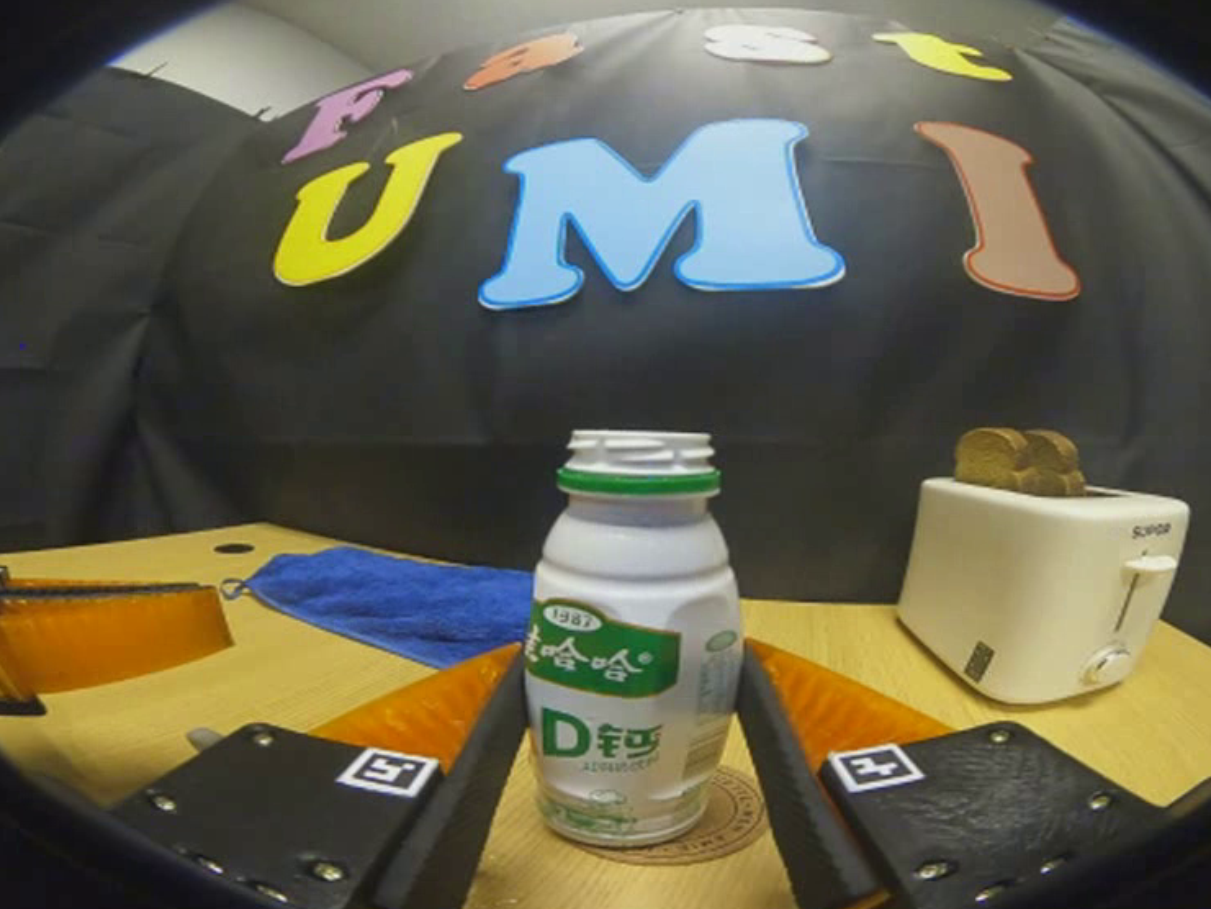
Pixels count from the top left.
- width of the bottle @ [635, 601]: 5.3 centimetres
- distance from the white toaster @ [992, 618] to the round coaster @ [730, 827]: 21.9 centimetres
